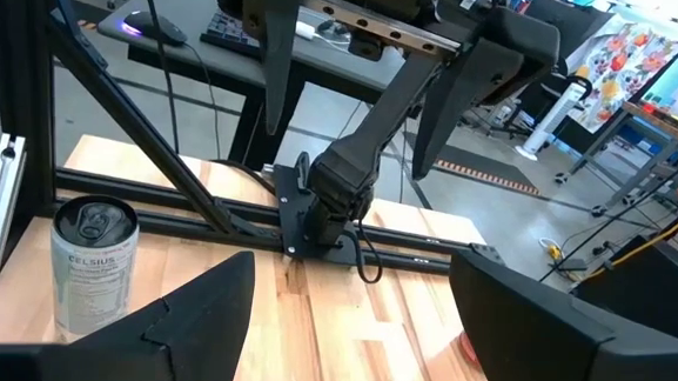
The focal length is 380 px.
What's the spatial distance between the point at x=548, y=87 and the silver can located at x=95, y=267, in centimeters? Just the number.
496.0
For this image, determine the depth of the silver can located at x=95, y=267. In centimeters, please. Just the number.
26.0
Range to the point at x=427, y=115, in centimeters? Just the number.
22.2
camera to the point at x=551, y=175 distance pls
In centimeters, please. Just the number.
429.5
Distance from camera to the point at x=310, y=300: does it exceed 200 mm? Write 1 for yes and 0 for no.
1
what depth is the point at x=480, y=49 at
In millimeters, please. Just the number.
202
